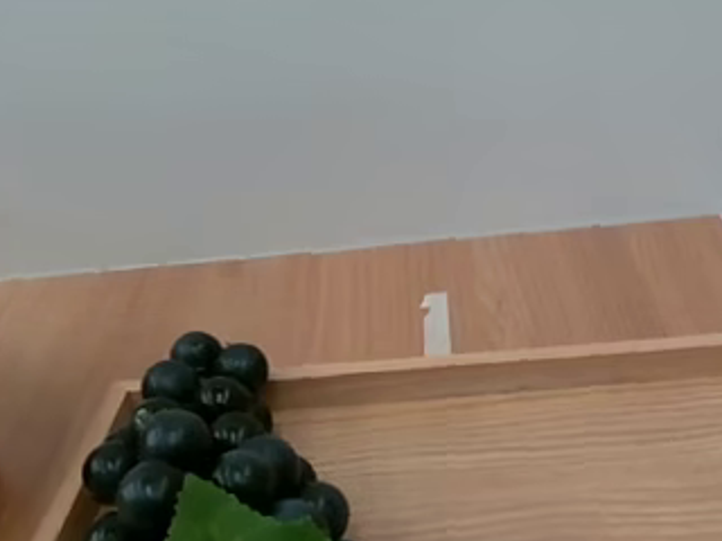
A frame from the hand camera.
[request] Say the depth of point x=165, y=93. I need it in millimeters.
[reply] 466 mm from the camera.
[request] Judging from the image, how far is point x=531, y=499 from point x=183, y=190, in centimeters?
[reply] Just about 28.0 cm.
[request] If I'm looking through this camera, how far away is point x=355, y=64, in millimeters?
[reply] Somewhere near 453 mm.
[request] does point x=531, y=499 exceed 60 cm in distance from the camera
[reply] No.
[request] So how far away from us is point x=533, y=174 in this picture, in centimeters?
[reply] Around 47.4 cm.
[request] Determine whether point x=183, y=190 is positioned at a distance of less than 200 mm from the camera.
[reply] No.
